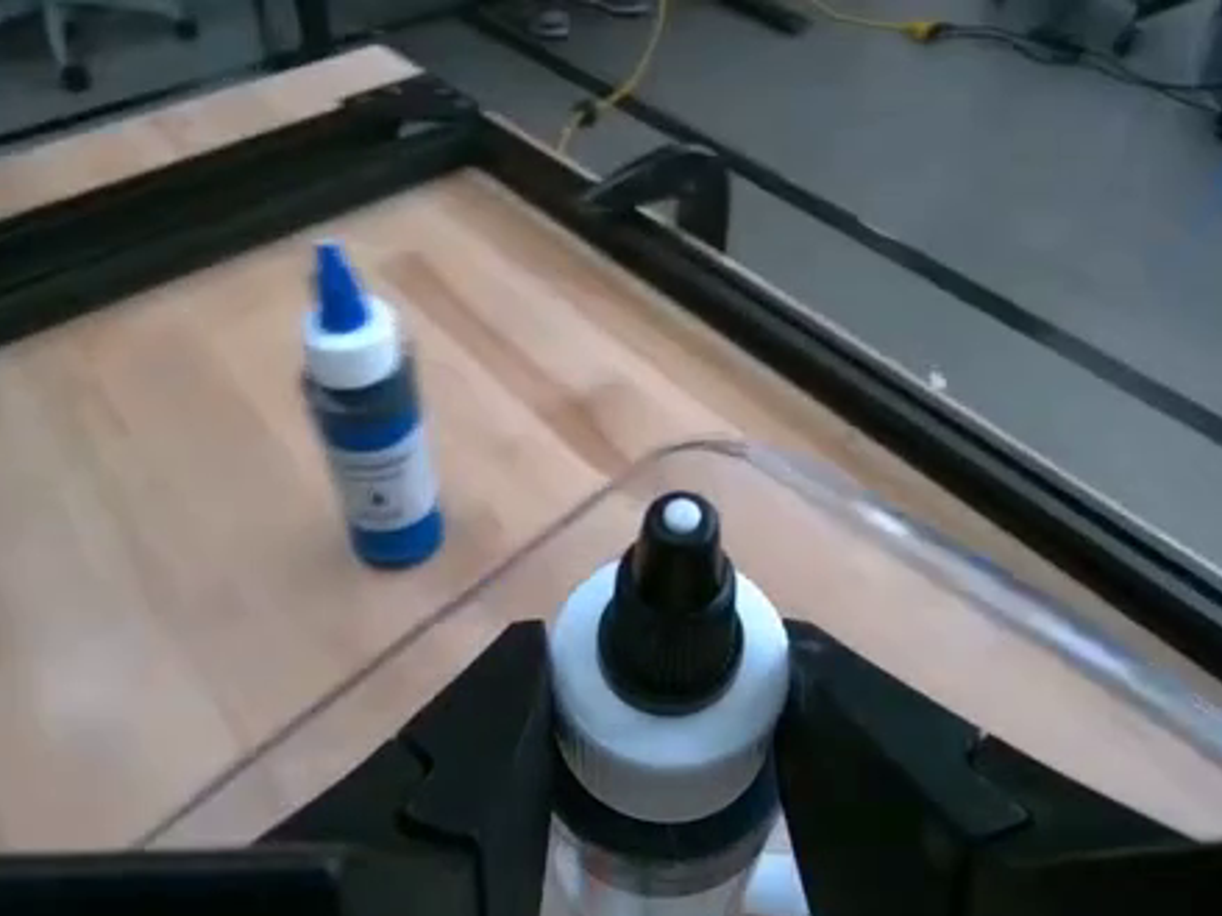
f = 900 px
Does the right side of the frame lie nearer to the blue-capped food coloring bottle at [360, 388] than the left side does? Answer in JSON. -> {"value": "no"}
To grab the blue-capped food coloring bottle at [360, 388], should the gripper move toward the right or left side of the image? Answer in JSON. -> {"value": "left"}
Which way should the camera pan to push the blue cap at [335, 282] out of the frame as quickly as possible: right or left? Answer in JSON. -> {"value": "right"}
